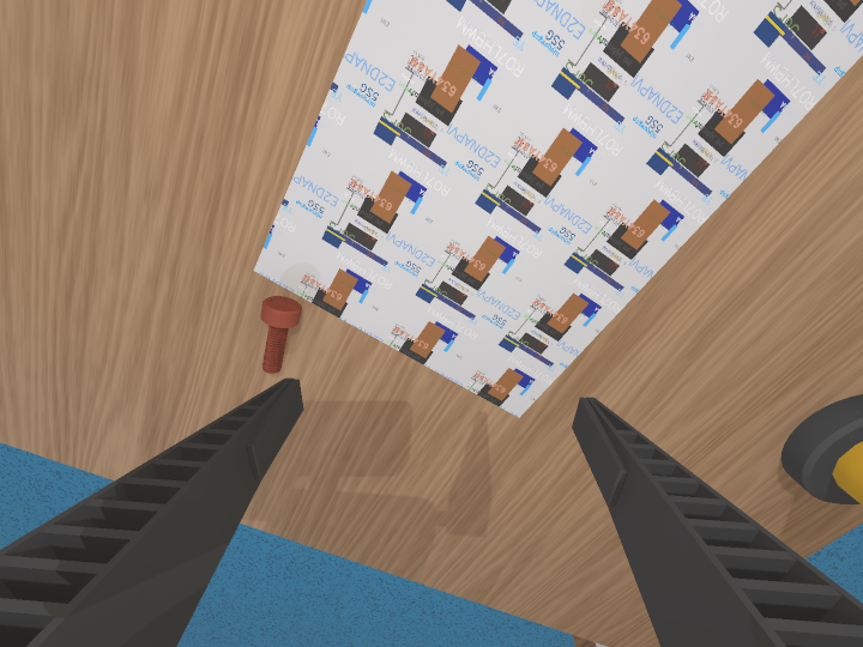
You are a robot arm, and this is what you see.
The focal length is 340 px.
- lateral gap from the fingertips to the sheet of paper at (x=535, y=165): right by 4.9 centimeters
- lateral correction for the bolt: left
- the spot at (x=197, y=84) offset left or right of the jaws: left by 12.8 centimeters
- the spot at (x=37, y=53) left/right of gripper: left
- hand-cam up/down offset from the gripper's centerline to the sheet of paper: up by 7.6 centimeters
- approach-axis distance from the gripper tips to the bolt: 8.2 centimeters
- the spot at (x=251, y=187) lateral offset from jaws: left by 11.0 centimeters
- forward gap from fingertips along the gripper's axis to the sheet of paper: 10.8 centimeters
